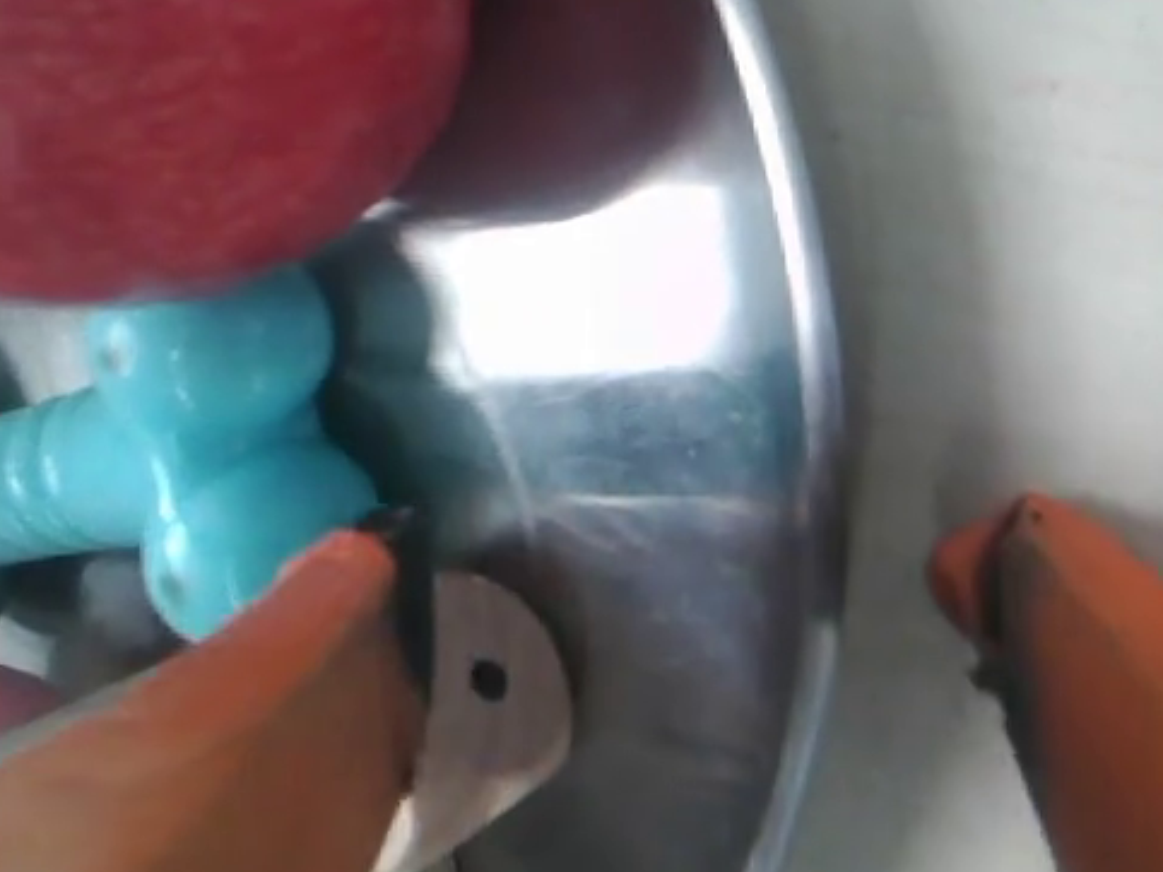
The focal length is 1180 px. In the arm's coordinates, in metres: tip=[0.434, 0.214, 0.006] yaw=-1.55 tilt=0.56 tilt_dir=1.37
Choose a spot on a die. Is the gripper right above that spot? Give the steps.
Die: at (482, 719)
Going straight down, the gripper lands at: (756, 576)
Error right in the image ≈ -0.025 m
Error up in the image ≈ -0.016 m
Image right, in the arm's axes = (cos(yaw), sin(yaw)) = (cos(-1.55), sin(-1.55)) = (0.021, -1.000)
Image up, in the arm's axes = (-sin(yaw), cos(yaw)) = (1.000, 0.021)
Move = error right × image right + error up × image up = -0.025 × (0.021, -1.000) + (-0.016) × (1.000, 0.021) = (-0.017, 0.025) m
Goal = tip + move = (0.434, 0.214) + (-0.017, 0.025) = (0.417, 0.239) m
Distance to move = √((-0.017)² + 0.025²) = 0.030 m
Lined up (within 0.02 m)? 0.030 ≥ 0.02, so no
